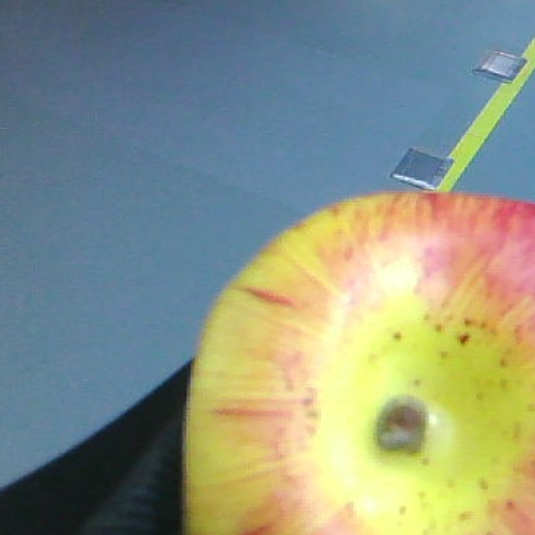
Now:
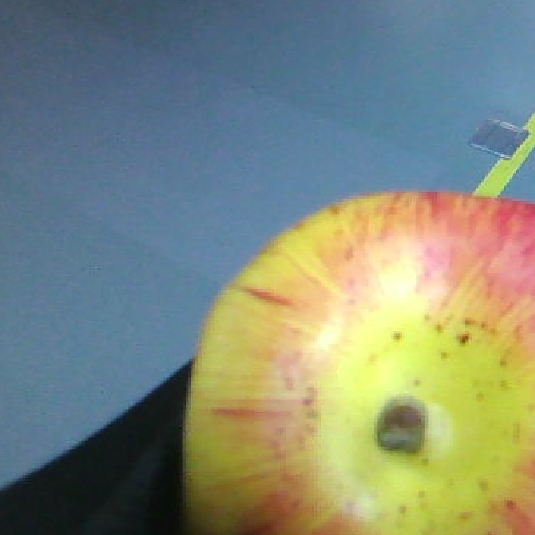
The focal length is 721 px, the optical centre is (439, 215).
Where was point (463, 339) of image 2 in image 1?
moved
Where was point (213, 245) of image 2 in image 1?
[249, 165]
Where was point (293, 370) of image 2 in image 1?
moved
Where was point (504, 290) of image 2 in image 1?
moved
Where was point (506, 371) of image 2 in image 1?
moved
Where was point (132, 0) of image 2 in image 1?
out of view
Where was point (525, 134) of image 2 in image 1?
[523, 61]
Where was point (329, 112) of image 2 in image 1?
[341, 51]
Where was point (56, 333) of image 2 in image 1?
[116, 242]
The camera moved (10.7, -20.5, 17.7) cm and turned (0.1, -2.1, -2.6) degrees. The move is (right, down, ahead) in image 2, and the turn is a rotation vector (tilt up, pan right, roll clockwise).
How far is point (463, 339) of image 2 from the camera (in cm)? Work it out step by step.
Same point in image 1: it moved, so can't triangulate
Depth: about 9.2 cm
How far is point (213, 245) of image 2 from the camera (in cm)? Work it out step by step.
Same point in image 1: (249, 165)
Lens distortion: small
Corrected for the turn = (249, 165) rotated by (-0.1, 2.1, 2.6) degrees = (279, 159)
Disparity in y = 159 - 245 = -86 px
Pixels from centre = 159 - 215 = -56 px
Depth = (focal length * move down - pixels from centre * move ahead) / disparity = (721 * (-20.5) - (-56) * 17.7) / (-86) = (-14780.5 - (-991.2)) / (-86) = -13789.3 / (-86) = 160.3 cm
